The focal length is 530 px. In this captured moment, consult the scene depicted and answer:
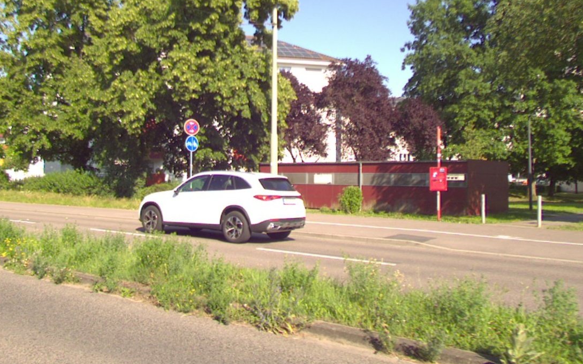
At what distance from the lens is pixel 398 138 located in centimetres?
4102

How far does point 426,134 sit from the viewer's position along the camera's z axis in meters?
38.3

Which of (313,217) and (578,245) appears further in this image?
(578,245)

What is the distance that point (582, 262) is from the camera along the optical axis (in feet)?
36.2

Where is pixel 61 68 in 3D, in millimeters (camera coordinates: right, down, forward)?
(-15214, -7319, 33824)

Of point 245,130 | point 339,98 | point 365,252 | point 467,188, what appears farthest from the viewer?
point 339,98

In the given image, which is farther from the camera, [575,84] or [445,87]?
[445,87]

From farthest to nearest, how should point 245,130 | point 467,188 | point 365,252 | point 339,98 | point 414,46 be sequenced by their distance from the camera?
point 414,46 > point 339,98 > point 245,130 > point 467,188 > point 365,252

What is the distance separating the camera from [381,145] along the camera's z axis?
3698 cm

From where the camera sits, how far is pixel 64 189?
104 feet

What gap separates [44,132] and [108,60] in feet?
41.8

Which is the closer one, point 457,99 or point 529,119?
point 529,119

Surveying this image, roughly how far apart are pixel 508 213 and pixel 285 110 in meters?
11.1

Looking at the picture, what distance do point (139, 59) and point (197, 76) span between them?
539cm

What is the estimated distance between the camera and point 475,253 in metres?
11.9

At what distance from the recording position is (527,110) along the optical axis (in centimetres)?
4853

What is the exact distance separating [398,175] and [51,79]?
24.1 meters

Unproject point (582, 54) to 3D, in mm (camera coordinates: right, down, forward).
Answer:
(8202, -3553, 16000)

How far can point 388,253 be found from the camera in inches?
441

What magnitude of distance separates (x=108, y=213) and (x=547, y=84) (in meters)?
39.0

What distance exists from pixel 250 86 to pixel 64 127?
13.6 meters

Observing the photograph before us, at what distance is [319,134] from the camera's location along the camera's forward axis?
36.1 m

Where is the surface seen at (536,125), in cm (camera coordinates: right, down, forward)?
(2059, -473, 4762)
